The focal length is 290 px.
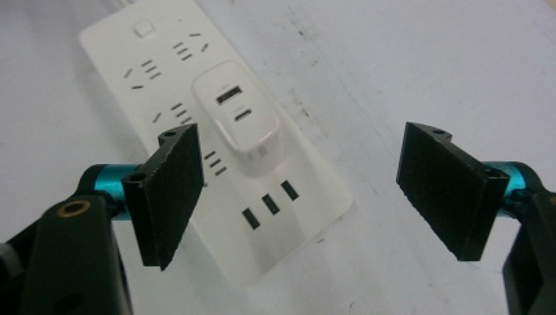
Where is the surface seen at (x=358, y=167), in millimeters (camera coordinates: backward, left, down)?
(-205, -58, 7)

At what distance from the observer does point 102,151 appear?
0.211 meters

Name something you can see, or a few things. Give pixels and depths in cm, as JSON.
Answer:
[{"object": "small white charger", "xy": [239, 118], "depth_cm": 13.1}]

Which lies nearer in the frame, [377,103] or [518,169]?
[518,169]

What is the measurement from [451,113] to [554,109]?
0.079 metres

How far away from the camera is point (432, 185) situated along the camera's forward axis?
91 millimetres

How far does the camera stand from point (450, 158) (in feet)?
0.270

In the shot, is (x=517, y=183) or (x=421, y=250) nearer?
(x=517, y=183)

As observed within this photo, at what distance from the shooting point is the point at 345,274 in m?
0.183

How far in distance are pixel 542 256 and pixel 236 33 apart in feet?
0.791

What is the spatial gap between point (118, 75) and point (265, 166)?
123 millimetres

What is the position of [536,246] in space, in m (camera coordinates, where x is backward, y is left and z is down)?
(-0.060, -0.055, 0.019)

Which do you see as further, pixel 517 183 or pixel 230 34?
pixel 230 34

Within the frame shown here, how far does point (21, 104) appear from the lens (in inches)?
8.80

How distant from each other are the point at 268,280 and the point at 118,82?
0.167 meters

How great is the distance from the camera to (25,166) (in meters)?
0.208

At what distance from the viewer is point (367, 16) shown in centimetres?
24.8

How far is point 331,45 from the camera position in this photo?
239 mm
